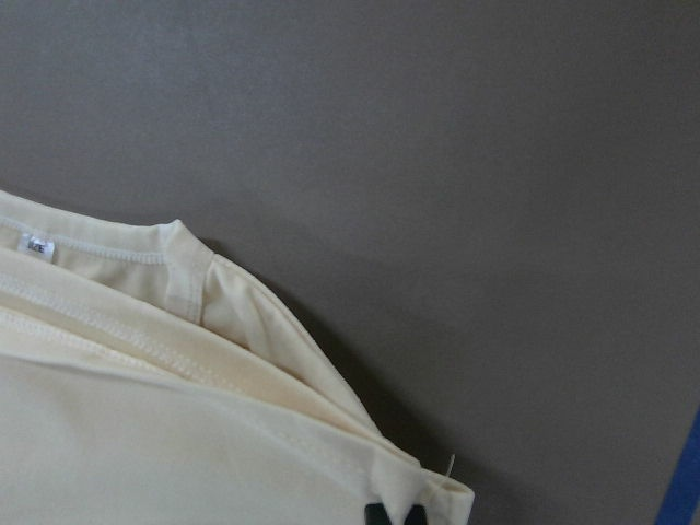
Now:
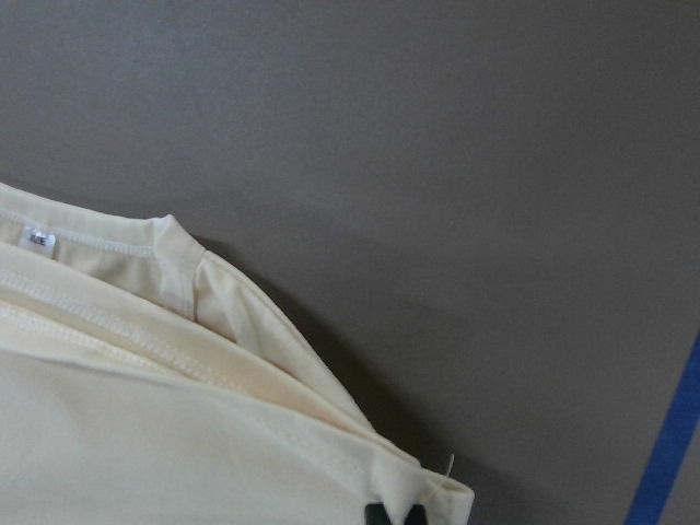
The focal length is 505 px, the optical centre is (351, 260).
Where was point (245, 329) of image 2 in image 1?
[256, 331]
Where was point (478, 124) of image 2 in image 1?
[498, 122]
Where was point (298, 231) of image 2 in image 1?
[312, 232]
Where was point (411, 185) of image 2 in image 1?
[429, 185]
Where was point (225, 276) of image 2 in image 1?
[236, 278]
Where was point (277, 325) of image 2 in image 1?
[292, 328]
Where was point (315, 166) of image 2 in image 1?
[330, 166]
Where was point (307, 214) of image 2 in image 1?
[322, 215]
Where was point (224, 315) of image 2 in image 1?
[234, 318]
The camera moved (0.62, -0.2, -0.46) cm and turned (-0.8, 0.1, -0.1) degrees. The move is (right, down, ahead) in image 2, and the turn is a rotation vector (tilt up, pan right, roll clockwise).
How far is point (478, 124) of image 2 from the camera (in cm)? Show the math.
Match in image 1: (498, 122)
Lens distortion: small
Without the rotation = (498, 122) rotated by (0.8, -0.1, 0.1) degrees = (498, 115)
Shift in x = 498 - 478 = 20 px
Pixels from centre = 498 - 351 = 147 px
Depth = (focal length * move right - pixels from centre * move ahead) / shift = (505 * 0.62 - 147 * (-0.46)) / 20 = (313.1 - (-67.62)) / 20 = 380.72 / 20 = 19.0 cm
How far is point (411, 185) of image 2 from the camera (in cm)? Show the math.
Match in image 1: (429, 185)
Lens distortion: small
Without the rotation = (429, 185) rotated by (0.8, -0.1, 0.1) degrees = (428, 178)
Shift in x = 428 - 411 = 17 px
Pixels from centre = 428 - 351 = 77 px
Depth = (focal length * move right - pixels from centre * move ahead) / shift = (505 * 0.62 - 77 * (-0.46)) / 17 = (313.1 - (-35.42)) / 17 = 348.52 / 17 = 20.5 cm
